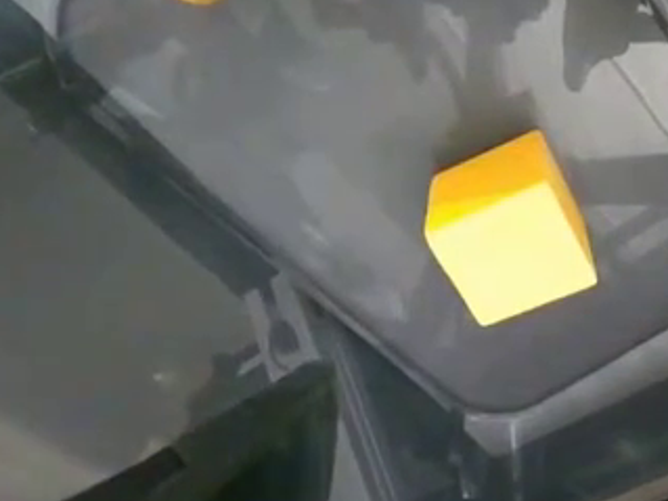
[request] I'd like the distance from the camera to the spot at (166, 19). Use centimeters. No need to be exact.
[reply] 17 cm.
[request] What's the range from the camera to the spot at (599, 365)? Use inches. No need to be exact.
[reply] 8 in.
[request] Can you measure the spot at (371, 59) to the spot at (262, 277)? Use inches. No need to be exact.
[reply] 3 in.
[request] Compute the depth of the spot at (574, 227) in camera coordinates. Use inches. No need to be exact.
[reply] 6 in.
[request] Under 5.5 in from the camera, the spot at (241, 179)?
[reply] No.
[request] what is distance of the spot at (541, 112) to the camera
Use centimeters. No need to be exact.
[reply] 16 cm.
